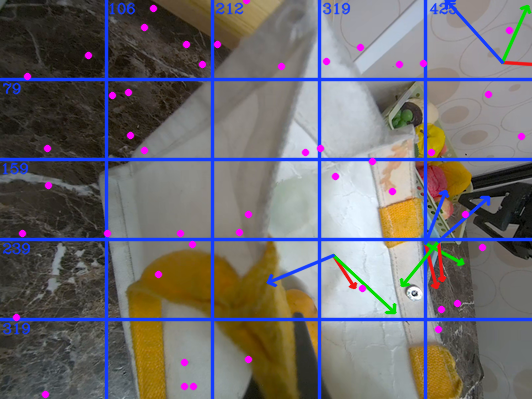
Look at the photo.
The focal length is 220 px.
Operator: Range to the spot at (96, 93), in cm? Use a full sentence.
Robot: The spot at (96, 93) has a depth from the camera of 26.2 centimetres.
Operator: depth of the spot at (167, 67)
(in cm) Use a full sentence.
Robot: From the lens, the spot at (167, 67) is about 30.6 centimetres away.
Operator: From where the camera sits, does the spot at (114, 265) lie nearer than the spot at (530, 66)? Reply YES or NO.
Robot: YES
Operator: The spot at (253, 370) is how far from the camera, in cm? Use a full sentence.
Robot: The spot at (253, 370) has a depth from the camera of 6.4 centimetres.
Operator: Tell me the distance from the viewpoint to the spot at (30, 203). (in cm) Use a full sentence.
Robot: From where the picture was taken, the spot at (30, 203) is about 22.0 centimetres away.
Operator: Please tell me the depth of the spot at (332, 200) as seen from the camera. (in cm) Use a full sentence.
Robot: From where the picture was taken, the spot at (332, 200) is about 21.0 centimetres away.
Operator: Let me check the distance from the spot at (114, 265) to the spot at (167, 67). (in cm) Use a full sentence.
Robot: The vector from the spot at (114, 265) to the spot at (167, 67) has a length of 23.7 centimetres.
